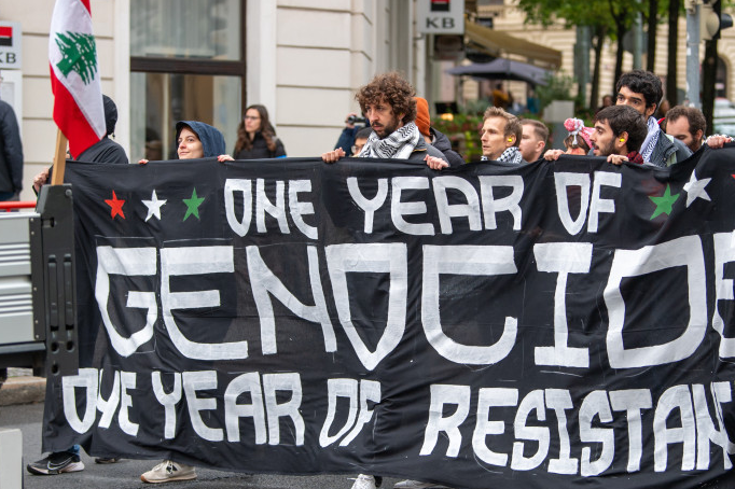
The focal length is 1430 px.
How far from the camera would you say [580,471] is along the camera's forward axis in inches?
248

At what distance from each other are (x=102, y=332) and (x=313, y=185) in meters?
1.35

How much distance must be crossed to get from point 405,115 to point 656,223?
1577 mm

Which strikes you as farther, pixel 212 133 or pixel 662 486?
pixel 212 133

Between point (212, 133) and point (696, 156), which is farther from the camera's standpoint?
point (212, 133)

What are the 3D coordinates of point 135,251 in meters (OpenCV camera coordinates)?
(-1.19, 0.04, 7.40)

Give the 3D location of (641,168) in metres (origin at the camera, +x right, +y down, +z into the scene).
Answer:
(1.22, -0.34, 6.36)

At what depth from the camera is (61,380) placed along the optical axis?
298 inches

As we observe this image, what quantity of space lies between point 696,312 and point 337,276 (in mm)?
1764

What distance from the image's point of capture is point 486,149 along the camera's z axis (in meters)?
7.77

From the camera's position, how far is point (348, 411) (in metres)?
6.85

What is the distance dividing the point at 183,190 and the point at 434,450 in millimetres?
1904

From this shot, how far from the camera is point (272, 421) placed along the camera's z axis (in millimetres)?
6953

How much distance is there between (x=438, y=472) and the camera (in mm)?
6544

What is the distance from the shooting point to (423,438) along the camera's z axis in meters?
6.66

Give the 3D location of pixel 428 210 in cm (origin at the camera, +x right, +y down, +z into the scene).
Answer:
(29, -16, 683)

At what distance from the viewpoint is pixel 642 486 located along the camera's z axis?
6.18 m

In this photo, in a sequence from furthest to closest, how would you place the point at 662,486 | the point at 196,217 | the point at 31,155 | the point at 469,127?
the point at 469,127 > the point at 31,155 > the point at 196,217 > the point at 662,486

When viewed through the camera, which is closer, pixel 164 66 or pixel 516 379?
pixel 516 379

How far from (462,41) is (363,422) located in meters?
30.3

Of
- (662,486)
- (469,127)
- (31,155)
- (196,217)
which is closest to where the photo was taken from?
(662,486)

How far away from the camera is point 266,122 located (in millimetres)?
12774

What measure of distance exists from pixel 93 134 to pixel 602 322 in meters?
3.09
